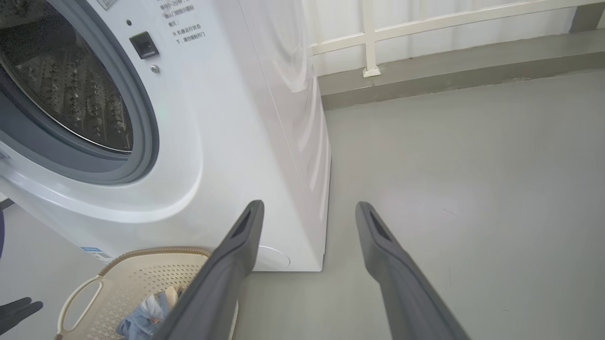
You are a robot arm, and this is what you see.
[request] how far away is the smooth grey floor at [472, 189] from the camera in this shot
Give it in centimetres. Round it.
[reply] approximately 54 centimetres
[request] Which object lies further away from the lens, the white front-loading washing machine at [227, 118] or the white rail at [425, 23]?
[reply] the white rail
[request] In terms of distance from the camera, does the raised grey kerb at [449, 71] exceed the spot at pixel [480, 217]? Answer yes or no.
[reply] yes
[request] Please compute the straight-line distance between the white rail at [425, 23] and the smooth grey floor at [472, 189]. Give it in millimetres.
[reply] approximately 695 millimetres
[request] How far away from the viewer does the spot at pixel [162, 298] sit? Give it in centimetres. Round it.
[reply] approximately 44 centimetres
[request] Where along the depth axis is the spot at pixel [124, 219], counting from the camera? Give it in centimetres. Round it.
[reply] approximately 42 centimetres
